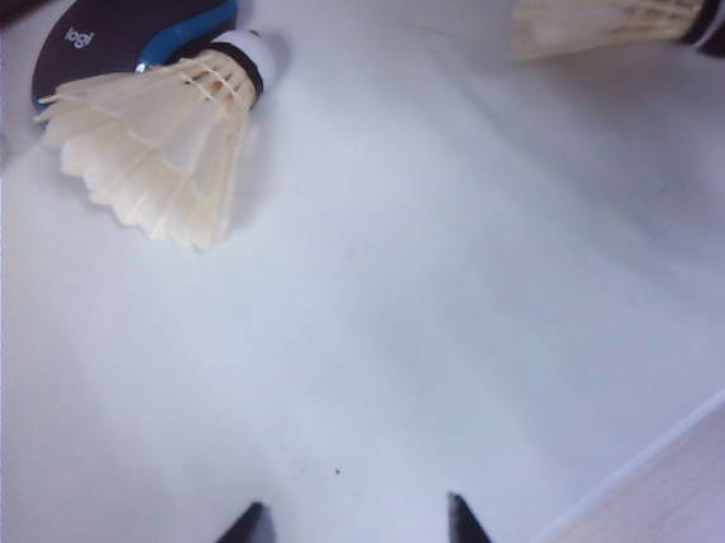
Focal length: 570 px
Q: How would you describe where the shuttlecock at (153, 137) is, relative to the fingers, on all three gripper axes?
A: left 7.2 cm; up 3.3 cm; forward 11.2 cm
